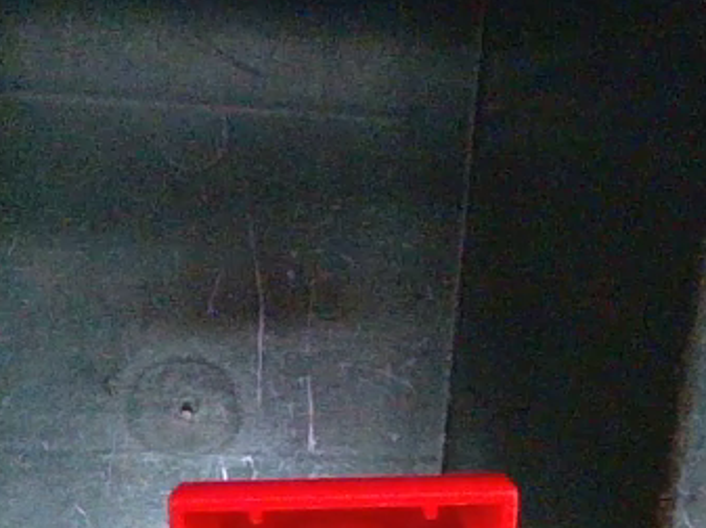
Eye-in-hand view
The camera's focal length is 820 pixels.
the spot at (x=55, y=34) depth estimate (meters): 0.14
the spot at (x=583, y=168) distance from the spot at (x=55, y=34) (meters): 0.09
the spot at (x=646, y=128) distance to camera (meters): 0.09
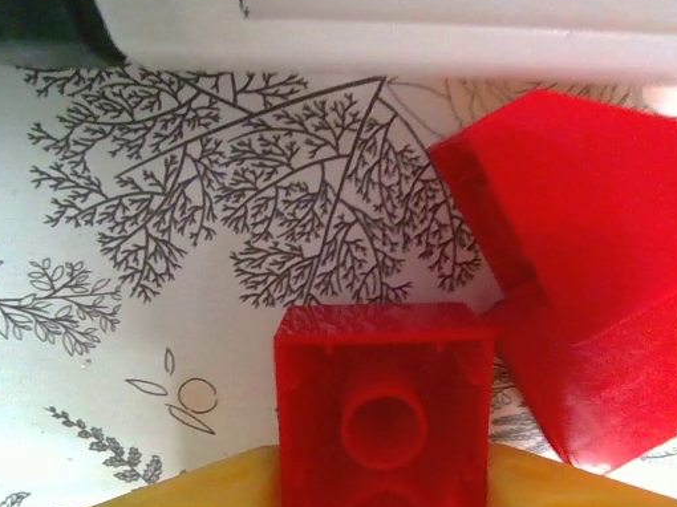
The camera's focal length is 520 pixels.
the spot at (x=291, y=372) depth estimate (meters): 0.08
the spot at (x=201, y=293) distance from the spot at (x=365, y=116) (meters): 0.04
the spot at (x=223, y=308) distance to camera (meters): 0.10
